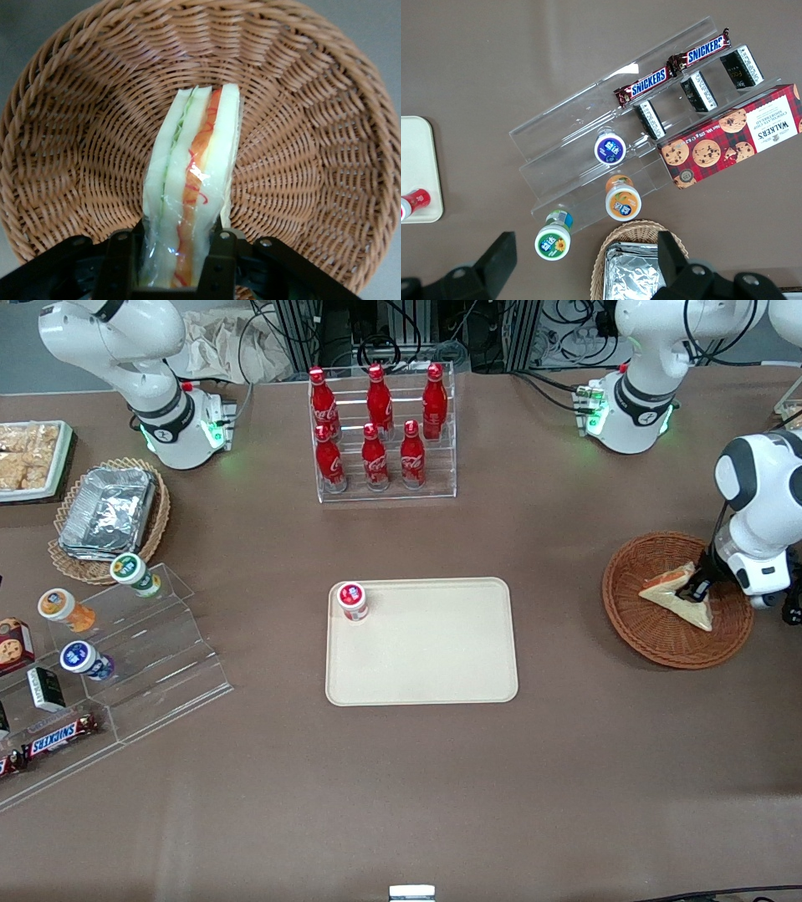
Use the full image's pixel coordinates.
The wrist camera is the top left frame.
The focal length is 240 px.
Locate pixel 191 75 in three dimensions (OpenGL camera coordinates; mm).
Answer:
(-8, 62, -192)

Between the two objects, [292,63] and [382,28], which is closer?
[292,63]

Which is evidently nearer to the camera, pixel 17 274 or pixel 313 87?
pixel 17 274

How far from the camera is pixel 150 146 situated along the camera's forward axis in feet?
0.698

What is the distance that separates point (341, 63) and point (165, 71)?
12.3 centimetres

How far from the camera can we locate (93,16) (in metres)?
0.146

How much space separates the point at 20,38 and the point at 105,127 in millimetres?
103

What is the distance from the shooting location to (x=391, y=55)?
0.686ft

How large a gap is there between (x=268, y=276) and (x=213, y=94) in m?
0.118

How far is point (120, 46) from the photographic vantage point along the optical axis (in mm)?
166

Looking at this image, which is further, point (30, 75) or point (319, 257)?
point (319, 257)

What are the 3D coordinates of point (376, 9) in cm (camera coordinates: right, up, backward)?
(14.6, 11.9, -20.2)

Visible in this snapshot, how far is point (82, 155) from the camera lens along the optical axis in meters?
0.211

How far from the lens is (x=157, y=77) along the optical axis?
0.637ft

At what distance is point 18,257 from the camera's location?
0.621 ft

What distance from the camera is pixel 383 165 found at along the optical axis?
169 millimetres

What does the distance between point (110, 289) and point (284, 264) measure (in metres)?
0.064
